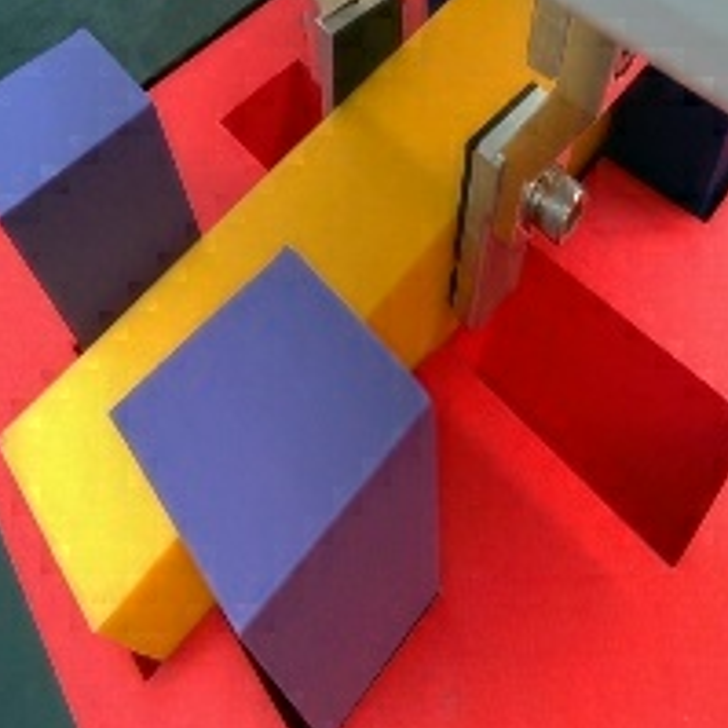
**How far does the camera sit from the posts near [290, 459]? If it isn't there, say skip.**
~70mm

**What's the camera's distance to the spot at [371, 173]?**
~122mm

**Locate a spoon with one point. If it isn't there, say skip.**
skip

**how far the spot at [696, 334] from the spot at [400, 9]**
~91mm

